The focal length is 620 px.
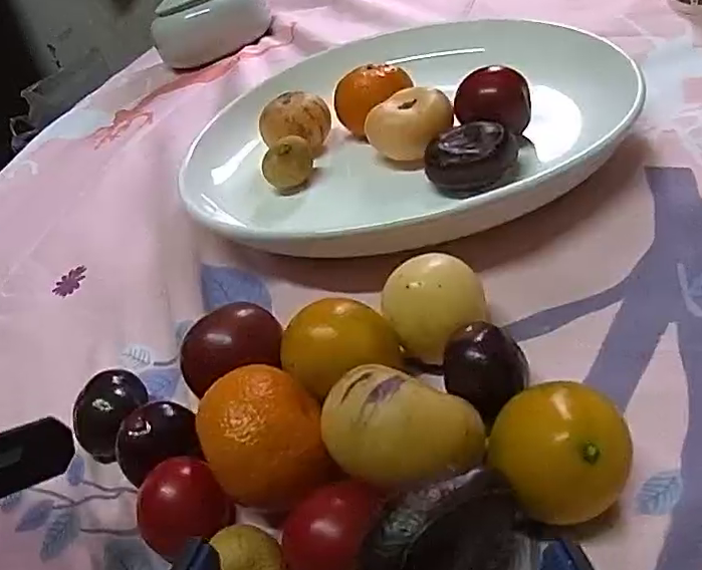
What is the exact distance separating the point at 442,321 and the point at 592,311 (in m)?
0.060

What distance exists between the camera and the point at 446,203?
0.284 m

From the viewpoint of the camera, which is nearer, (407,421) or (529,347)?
(407,421)

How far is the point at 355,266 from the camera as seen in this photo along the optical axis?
10.71 inches

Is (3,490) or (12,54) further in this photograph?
(12,54)

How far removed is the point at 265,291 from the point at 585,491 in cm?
17.9

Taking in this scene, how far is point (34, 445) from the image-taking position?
0.162 metres

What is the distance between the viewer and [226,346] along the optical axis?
0.681 ft

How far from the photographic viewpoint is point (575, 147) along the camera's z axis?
0.286 metres

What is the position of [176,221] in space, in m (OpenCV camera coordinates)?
(-0.105, -0.041, 0.362)

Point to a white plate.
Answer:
[585, 137]

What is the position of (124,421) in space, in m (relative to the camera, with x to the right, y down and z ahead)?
(-0.080, 0.046, 0.203)

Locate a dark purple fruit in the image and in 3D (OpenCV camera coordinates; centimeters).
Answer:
(471, 158), at (5.3, -5.8, 27.1)

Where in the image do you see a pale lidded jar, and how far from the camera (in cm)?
(210, 24), 62.3 cm

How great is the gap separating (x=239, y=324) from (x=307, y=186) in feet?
0.464

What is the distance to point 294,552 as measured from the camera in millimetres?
153

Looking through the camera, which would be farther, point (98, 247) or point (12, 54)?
point (12, 54)

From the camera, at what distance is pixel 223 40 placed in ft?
2.090

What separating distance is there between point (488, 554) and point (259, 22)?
2.136 feet

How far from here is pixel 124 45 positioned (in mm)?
1520
